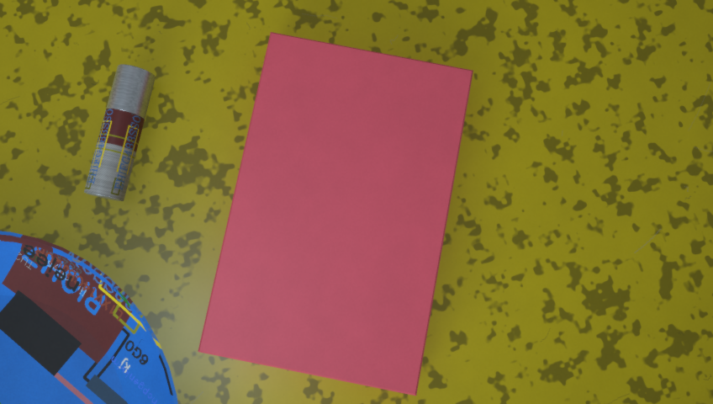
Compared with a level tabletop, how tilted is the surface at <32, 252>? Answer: ~36 degrees
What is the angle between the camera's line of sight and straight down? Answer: ~8 degrees
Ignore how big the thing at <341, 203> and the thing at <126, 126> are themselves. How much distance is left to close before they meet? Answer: ~54 millimeters
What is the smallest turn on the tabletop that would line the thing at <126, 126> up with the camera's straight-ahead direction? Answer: ~9 degrees
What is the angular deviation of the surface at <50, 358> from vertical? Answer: ~90 degrees
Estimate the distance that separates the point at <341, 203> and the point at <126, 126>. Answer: ~110 millimeters
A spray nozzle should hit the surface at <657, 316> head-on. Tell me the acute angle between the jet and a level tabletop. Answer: ~90 degrees
